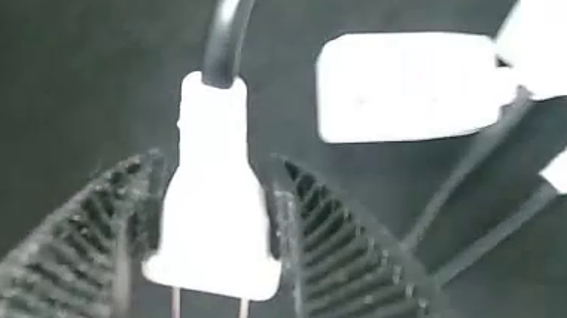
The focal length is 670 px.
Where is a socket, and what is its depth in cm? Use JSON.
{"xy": [408, 88], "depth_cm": 19.0}
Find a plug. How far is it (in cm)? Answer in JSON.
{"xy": [212, 222], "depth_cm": 12.0}
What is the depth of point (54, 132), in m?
0.210
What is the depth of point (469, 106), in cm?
18.9
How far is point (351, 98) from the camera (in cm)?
19.0
